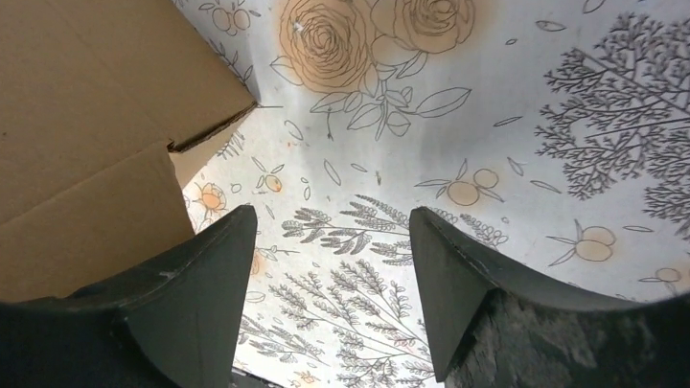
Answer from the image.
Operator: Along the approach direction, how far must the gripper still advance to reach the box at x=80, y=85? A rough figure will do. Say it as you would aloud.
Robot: Two centimetres.
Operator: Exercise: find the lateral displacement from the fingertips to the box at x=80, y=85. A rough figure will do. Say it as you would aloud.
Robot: Left: eight centimetres.
